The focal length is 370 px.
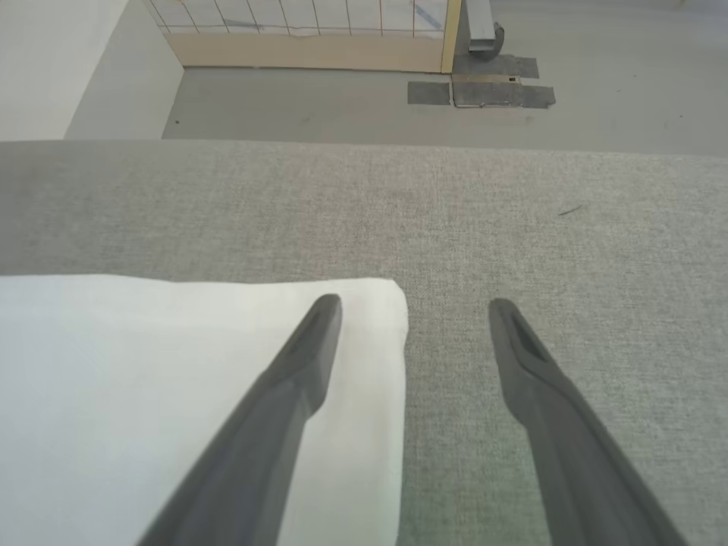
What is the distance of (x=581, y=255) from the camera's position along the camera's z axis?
0.137 meters

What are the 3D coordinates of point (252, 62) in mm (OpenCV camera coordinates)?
(-183, -350, 636)

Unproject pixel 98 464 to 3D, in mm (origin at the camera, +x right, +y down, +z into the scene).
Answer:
(-79, 57, 117)

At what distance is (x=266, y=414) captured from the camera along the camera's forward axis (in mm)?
71

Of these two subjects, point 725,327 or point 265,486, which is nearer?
point 265,486

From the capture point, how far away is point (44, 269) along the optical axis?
15.1cm

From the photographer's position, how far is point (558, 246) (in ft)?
0.460

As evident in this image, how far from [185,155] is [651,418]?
0.208 metres

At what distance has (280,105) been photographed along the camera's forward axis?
2.114 feet

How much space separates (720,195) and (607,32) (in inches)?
29.03

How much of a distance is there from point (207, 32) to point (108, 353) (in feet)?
2.062

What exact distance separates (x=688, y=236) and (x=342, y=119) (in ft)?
1.849

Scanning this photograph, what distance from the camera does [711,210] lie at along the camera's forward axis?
142mm

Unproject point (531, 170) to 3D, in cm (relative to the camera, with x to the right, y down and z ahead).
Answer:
(7.3, -4.5, 15.7)

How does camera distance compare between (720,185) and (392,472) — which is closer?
(392,472)

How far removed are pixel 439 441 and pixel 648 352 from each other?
0.079 m

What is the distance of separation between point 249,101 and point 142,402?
0.640m

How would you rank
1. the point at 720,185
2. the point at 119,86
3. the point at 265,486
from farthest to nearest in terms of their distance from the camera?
the point at 119,86
the point at 720,185
the point at 265,486

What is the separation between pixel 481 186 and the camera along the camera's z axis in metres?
0.156

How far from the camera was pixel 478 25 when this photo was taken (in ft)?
1.995

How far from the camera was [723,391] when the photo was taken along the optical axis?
11.2 cm

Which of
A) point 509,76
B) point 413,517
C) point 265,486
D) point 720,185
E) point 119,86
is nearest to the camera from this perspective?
point 265,486

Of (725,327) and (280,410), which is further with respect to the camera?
(725,327)
